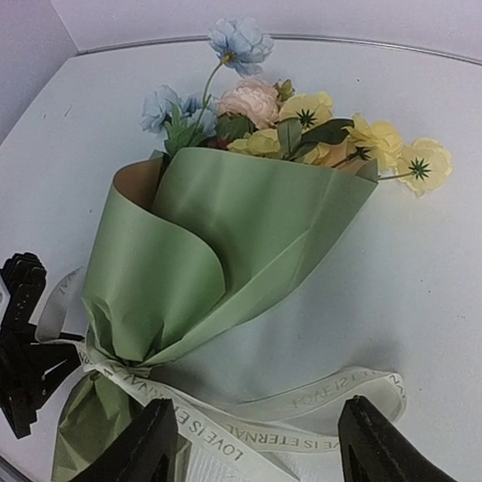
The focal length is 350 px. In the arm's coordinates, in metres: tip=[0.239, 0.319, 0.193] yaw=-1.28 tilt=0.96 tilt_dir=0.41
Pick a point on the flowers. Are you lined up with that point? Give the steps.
Flowers: pixel (284, 110)
Going straight down, the gripper lands at: (300, 411)
Gap right in the picture: about 0.006 m, ignoring height (the point only appears left of the landing spot because of the viewpoint)
Gap up in the picture: about 0.295 m
Picture right, in the arm's axes = (cos(yaw), sin(yaw)) = (cos(-1.28), sin(-1.28)) = (0.287, -0.958)
Picture up, in the arm's axes = (-sin(yaw), cos(yaw)) = (0.958, 0.287)
Move = gap right * picture right + gap up * picture up = 0.006 * (0.287, -0.958) + 0.295 * (0.958, 0.287) = (0.284, 0.079) m
Target = tip + move = (0.239, 0.319) + (0.284, 0.079) = (0.523, 0.398) m
Length of the move = sqrt(0.284^2 + 0.079^2) = 0.295 m
Lined up (within 0.02 m)? 0.295 >= 0.02, so no
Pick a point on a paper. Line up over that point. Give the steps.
Paper: pixel (244, 231)
Going straight down, the gripper lands at: (300, 411)
Gap right in the picture: about -0.027 m
Gap up in the picture: about 0.122 m
Picture right, in the arm's axes = (cos(yaw), sin(yaw)) = (cos(-1.28), sin(-1.28)) = (0.287, -0.958)
Picture up, in the arm's axes = (-sin(yaw), cos(yaw)) = (0.958, 0.287)
Move = gap right * picture right + gap up * picture up = -0.027 * (0.287, -0.958) + 0.122 * (0.958, 0.287) = (0.109, 0.061) m
Target = tip + move = (0.239, 0.319) + (0.109, 0.061) = (0.348, 0.380) m
Length of the move = sqrt(0.109^2 + 0.061^2) = 0.125 m
Lined up before the move (within 0.02 m)? 0.125 >= 0.02, so no
